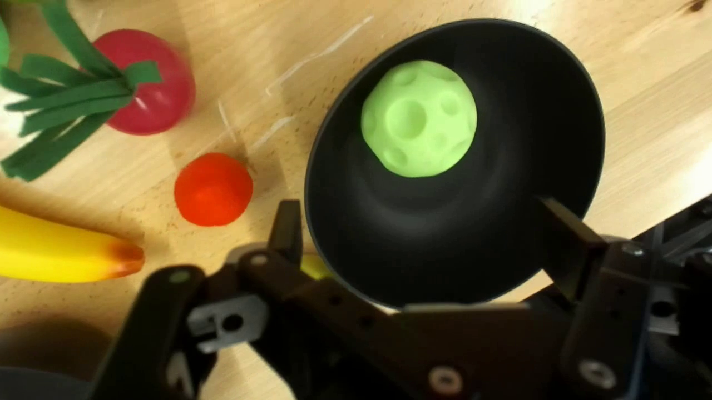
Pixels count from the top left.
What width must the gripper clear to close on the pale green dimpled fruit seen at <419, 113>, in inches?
Close to 2.4 inches.
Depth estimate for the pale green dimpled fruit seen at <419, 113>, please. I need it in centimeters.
About 20.7 centimeters from the camera.
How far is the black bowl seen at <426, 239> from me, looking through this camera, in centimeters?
The black bowl seen at <426, 239> sits about 29.8 centimeters away.
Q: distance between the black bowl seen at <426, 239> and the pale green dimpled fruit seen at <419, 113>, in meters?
My estimate is 0.118 meters.
